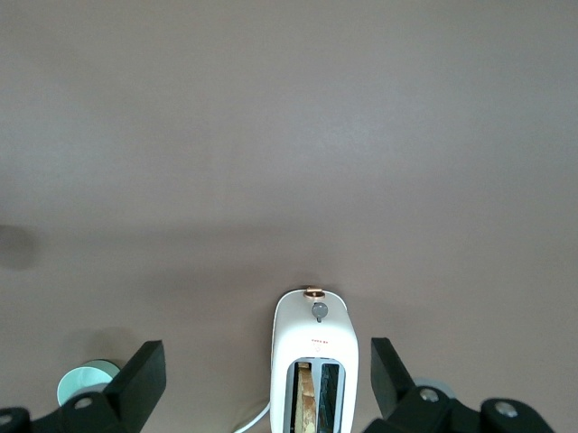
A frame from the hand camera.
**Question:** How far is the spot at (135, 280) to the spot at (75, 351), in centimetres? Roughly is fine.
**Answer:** 20 cm.

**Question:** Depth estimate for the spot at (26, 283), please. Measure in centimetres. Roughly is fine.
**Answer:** 68 cm.

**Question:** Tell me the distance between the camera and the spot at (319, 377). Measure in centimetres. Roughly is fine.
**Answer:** 54 cm.

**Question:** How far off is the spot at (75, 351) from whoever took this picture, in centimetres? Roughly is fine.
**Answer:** 70 cm.

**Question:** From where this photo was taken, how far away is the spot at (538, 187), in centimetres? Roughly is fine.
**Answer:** 65 cm.

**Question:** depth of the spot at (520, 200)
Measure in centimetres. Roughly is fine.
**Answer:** 65 cm.

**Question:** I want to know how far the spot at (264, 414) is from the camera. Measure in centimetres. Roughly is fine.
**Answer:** 71 cm.

